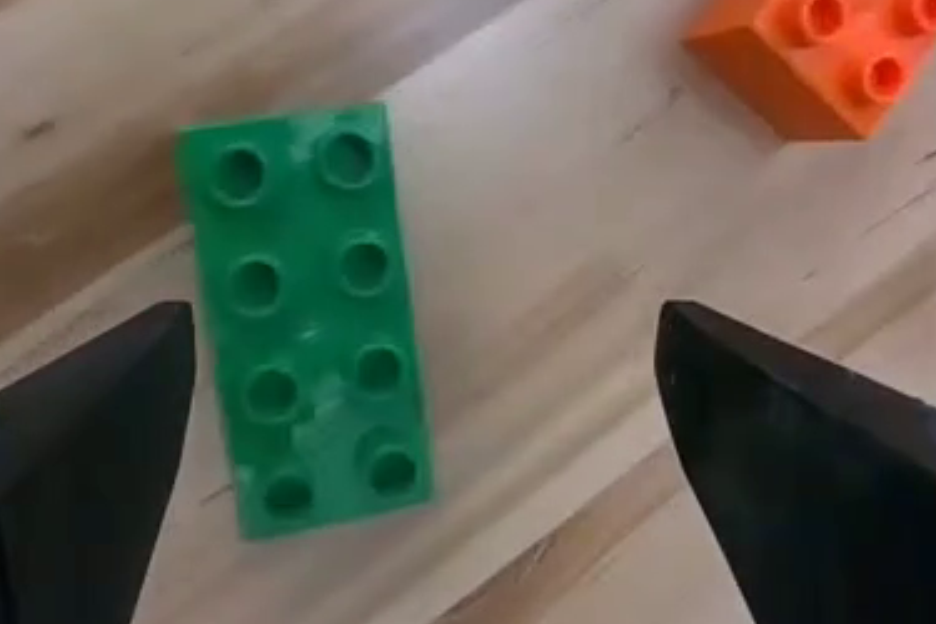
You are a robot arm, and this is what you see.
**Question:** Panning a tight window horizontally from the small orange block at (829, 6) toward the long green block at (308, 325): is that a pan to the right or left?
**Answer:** left

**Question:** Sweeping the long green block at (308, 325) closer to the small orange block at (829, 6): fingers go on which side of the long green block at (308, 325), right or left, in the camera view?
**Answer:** left

